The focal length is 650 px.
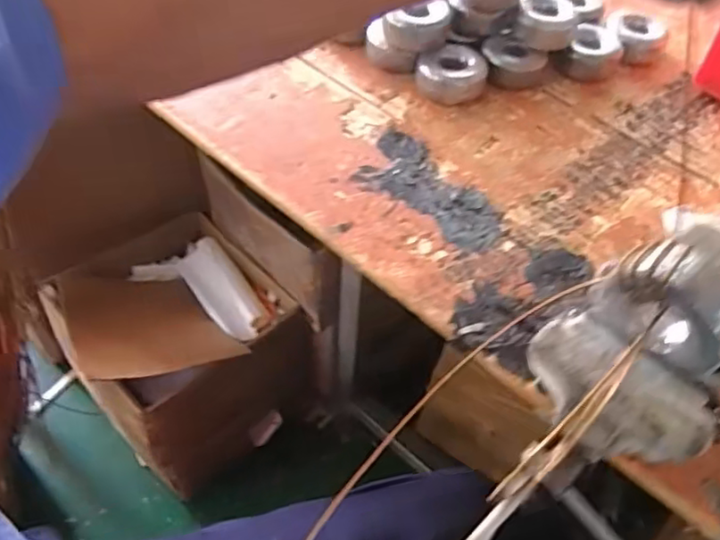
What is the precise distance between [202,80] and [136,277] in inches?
36.06

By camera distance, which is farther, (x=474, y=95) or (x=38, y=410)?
(x=38, y=410)

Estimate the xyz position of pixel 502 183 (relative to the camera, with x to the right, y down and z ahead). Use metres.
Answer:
(0.139, -0.082, 0.641)

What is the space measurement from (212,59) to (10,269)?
0.932 meters

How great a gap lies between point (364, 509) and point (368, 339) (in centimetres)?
74.6

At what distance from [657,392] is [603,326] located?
4.9 centimetres

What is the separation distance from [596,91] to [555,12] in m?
0.096

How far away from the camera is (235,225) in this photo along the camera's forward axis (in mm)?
1033

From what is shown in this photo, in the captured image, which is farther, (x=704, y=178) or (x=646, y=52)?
(x=646, y=52)

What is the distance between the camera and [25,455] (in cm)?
115.6

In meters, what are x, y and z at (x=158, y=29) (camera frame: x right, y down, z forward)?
(-0.089, -0.105, 0.299)

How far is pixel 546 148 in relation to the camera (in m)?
0.678

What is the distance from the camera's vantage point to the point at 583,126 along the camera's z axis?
0.705 metres

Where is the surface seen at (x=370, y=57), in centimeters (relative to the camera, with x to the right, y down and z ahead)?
(1.2, -23.3, 74.7)

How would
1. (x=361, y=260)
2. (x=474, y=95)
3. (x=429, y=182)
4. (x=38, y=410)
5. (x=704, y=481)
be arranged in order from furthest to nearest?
(x=38, y=410), (x=474, y=95), (x=429, y=182), (x=361, y=260), (x=704, y=481)

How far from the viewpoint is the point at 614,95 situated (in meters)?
0.741

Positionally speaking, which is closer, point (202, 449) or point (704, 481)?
point (704, 481)

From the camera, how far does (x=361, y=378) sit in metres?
1.317

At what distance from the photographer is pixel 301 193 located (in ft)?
2.066

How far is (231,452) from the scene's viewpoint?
1.157 metres

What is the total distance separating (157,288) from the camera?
115.6cm

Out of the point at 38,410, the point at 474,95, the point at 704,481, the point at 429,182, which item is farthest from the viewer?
the point at 38,410

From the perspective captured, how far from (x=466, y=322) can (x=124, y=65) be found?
0.325 metres
